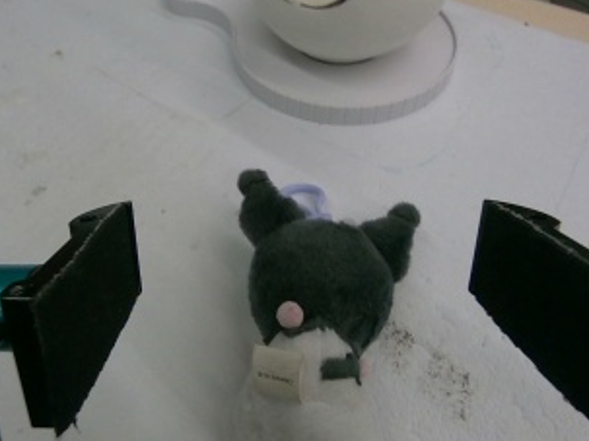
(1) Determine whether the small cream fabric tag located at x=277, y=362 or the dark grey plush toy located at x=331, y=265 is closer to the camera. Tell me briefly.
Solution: That's the small cream fabric tag.
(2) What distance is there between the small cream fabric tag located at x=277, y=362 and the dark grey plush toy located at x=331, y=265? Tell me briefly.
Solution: 4.6 cm or so.
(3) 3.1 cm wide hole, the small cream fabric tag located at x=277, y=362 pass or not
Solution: yes
